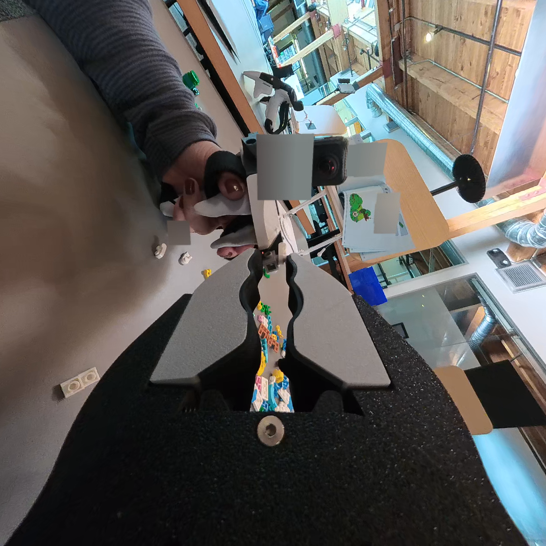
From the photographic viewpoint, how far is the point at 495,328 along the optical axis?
10.774 feet

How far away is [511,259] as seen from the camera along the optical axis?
10.851ft

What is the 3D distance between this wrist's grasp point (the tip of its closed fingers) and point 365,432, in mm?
106

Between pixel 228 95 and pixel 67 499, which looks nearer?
pixel 67 499

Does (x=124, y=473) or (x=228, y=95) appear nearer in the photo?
(x=124, y=473)

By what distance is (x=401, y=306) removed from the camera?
388.1 centimetres

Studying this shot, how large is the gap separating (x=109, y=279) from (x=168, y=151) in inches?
4.97

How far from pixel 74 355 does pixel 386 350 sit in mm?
159

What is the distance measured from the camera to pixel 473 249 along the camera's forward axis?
3.615 metres

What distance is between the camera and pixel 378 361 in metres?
0.068

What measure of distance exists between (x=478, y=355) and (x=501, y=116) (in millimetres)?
3300

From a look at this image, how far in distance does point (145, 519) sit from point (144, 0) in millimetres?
342

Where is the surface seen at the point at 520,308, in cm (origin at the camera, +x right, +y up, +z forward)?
(327.0, -46.3, 302.3)

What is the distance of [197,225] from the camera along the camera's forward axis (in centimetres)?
21.1

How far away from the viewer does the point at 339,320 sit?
8.2cm

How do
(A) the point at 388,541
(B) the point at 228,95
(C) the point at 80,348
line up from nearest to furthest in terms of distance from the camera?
(A) the point at 388,541 < (C) the point at 80,348 < (B) the point at 228,95

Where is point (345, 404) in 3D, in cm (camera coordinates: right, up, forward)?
(2.0, -3.6, 6.3)

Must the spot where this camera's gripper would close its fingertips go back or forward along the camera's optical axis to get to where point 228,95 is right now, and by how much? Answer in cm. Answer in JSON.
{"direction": "forward", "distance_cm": 42.1}

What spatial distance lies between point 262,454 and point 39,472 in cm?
12.9

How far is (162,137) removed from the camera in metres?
0.207

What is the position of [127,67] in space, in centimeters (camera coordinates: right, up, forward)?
(-12.5, 17.6, 19.6)

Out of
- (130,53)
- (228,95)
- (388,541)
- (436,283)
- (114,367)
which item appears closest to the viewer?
(388,541)

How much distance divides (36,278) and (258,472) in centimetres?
15.5

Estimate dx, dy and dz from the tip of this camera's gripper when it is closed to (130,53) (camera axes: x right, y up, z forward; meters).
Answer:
(-0.121, 0.177, 0.051)

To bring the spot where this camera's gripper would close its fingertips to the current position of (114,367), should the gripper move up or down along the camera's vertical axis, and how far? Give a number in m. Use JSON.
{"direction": "down", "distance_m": 0.037}

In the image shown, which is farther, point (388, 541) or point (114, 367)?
point (114, 367)

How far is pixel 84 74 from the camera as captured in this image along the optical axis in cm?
20.2
